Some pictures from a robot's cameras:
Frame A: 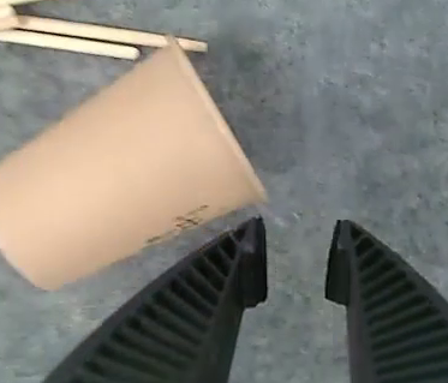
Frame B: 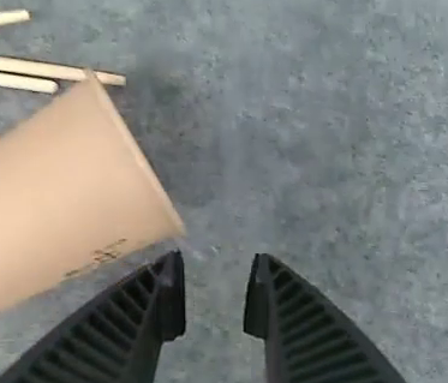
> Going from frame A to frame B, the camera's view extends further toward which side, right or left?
right
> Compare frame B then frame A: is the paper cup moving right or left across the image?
right
